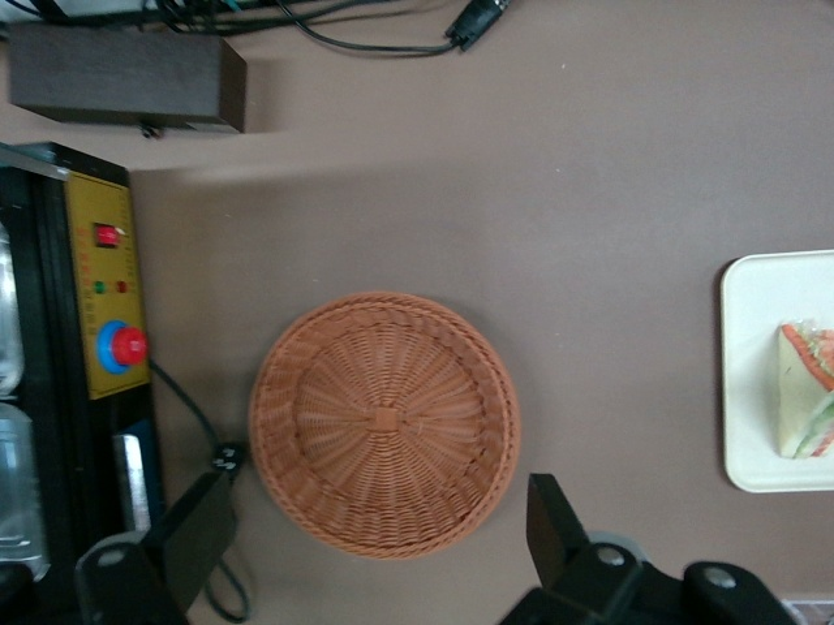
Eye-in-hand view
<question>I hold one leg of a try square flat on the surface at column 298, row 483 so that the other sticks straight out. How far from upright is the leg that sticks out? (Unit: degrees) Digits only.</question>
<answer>56</answer>
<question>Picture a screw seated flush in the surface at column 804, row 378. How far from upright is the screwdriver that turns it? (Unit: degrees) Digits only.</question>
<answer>88</answer>
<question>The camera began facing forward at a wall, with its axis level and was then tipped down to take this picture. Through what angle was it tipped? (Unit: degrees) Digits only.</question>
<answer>84</answer>
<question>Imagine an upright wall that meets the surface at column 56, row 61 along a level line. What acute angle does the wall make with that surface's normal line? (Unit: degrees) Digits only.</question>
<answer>2</answer>
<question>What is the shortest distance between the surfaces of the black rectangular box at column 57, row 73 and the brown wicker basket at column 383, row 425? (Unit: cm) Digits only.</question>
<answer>22.0</answer>
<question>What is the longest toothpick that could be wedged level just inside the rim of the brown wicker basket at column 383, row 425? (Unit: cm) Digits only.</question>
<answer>27.4</answer>
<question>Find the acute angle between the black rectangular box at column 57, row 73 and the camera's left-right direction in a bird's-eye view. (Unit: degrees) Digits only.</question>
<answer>5</answer>
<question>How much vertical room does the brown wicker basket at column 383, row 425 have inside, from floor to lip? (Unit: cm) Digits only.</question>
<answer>4.3</answer>
